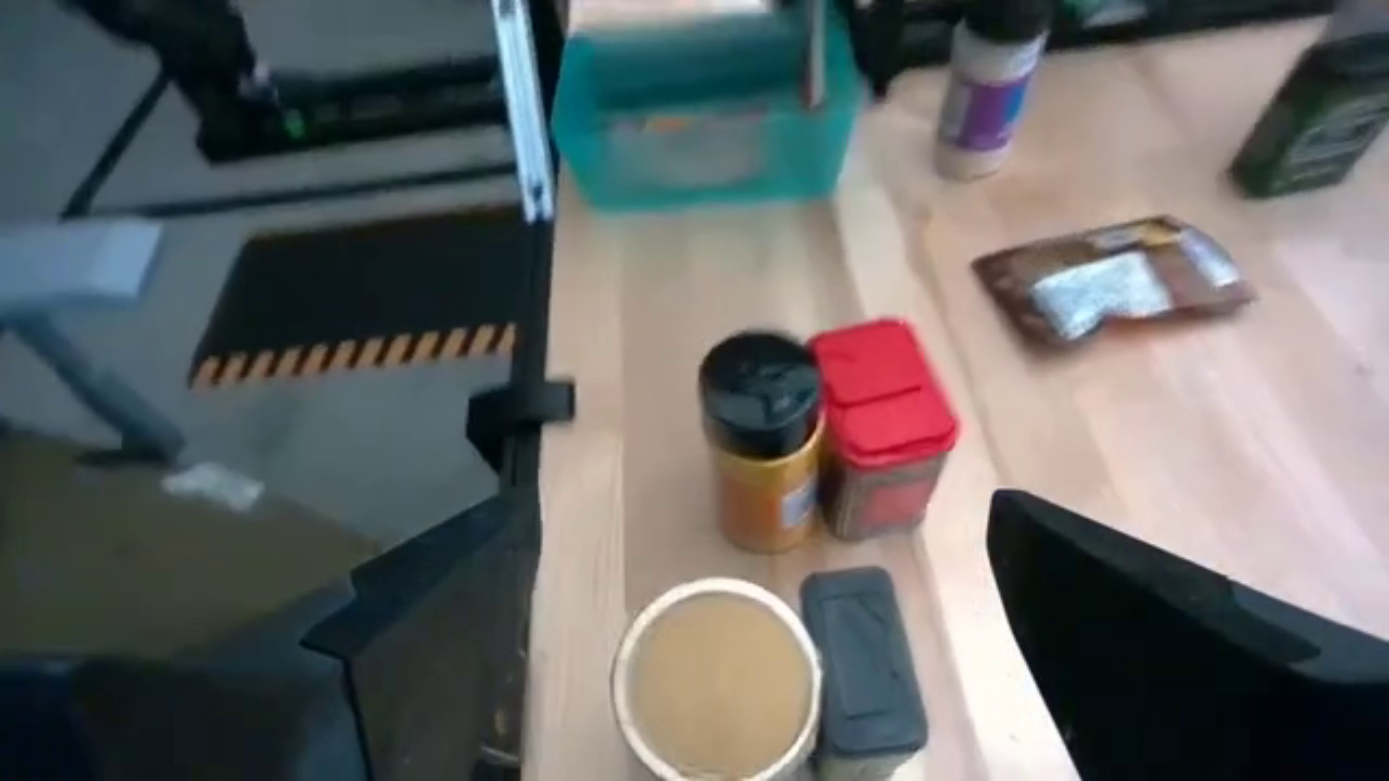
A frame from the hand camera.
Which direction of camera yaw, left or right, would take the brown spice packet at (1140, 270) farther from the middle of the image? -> left
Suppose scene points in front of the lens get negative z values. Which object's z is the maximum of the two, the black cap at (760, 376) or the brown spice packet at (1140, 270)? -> the black cap
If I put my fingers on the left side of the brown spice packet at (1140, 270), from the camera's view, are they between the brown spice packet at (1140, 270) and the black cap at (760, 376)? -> yes
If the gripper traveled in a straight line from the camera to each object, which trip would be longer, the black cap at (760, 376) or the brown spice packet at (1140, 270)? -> the brown spice packet
